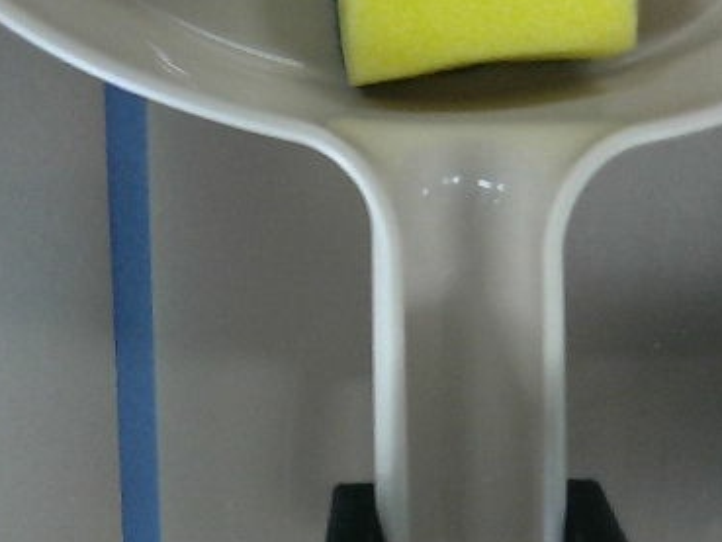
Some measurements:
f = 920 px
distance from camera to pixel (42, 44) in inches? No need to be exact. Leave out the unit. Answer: 6
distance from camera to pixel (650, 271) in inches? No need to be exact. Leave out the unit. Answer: 9
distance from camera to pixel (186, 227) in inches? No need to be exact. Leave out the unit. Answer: 9
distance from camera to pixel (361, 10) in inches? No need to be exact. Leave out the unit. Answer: 7
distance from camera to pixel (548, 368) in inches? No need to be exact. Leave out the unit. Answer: 6
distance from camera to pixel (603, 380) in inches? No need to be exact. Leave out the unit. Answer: 9
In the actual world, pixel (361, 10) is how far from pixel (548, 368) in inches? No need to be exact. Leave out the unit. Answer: 3
